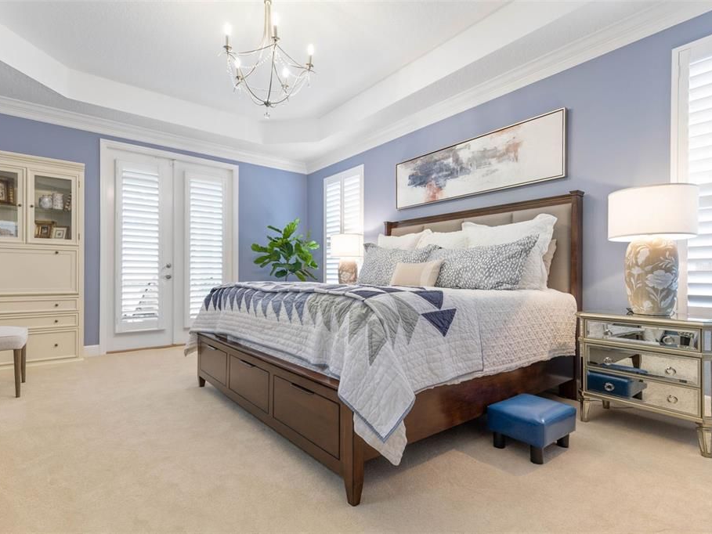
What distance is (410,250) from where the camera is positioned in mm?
3216

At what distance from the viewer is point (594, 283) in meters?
2.81

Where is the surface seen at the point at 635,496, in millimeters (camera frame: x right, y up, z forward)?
(1104, -912, 1554)

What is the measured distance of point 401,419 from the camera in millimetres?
1389

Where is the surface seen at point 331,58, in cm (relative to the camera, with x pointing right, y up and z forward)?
(-23, 191, 346)

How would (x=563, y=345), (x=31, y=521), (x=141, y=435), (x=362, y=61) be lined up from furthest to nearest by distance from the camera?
(x=362, y=61)
(x=563, y=345)
(x=141, y=435)
(x=31, y=521)

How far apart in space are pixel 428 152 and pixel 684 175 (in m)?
2.14

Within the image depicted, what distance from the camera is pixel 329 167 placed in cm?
548

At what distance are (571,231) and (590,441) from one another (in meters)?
1.45

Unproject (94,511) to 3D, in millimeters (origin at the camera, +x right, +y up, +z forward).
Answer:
(-975, -910, 1362)

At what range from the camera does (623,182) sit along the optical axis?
2.68 meters

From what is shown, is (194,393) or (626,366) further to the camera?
(194,393)

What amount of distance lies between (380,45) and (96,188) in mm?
3360

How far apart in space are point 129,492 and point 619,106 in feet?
11.9

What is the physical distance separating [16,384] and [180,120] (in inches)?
121

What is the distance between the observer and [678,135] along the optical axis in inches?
96.0

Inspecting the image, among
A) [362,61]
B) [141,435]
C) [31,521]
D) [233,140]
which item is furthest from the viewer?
[233,140]

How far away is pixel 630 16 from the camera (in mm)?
2555

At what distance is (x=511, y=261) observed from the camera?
251cm

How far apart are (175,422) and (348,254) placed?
8.97ft

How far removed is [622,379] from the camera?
2226 mm

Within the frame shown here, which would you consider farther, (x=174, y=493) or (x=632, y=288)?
(x=632, y=288)

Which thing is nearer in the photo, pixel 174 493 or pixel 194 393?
pixel 174 493
